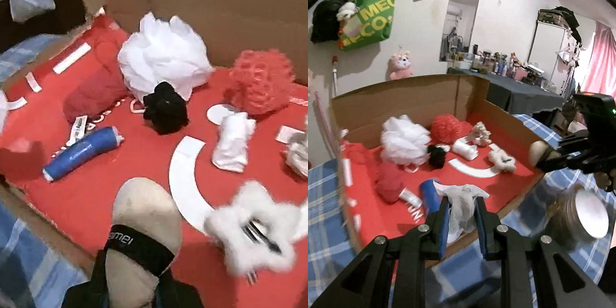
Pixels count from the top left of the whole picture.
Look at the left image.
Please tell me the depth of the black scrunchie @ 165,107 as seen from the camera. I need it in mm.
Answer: roughly 255 mm
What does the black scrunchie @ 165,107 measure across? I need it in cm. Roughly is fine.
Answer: roughly 4 cm
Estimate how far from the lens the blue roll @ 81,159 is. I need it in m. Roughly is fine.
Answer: roughly 0.28 m
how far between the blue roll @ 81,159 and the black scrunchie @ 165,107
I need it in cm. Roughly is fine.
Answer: roughly 9 cm
